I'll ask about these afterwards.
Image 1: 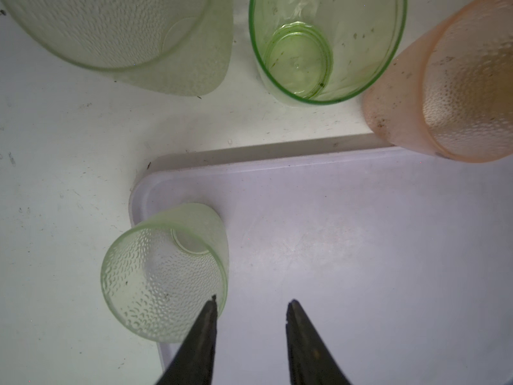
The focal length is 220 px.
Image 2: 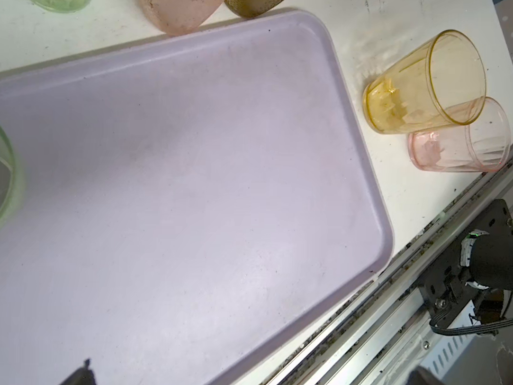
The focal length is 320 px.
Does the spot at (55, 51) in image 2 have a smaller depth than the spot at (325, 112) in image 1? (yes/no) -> no
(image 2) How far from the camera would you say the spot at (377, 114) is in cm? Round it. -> 35
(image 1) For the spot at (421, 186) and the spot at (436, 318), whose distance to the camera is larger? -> spot at (436, 318)
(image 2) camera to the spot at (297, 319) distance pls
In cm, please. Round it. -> 31
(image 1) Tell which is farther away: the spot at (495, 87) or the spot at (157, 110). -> spot at (157, 110)
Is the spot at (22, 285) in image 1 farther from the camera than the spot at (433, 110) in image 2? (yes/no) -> no
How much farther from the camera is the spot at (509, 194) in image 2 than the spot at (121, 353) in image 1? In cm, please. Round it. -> 25
